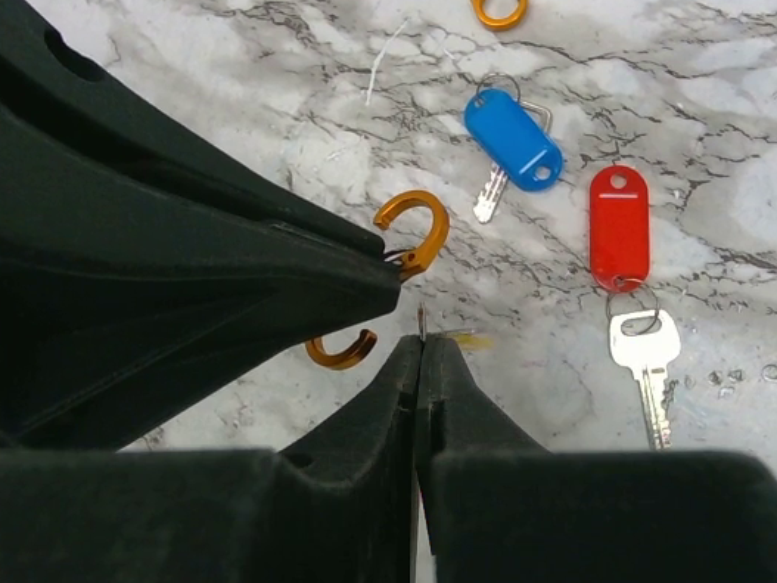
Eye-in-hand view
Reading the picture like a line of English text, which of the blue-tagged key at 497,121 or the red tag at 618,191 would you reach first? the blue-tagged key
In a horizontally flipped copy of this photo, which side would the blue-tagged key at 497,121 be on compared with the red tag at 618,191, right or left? right
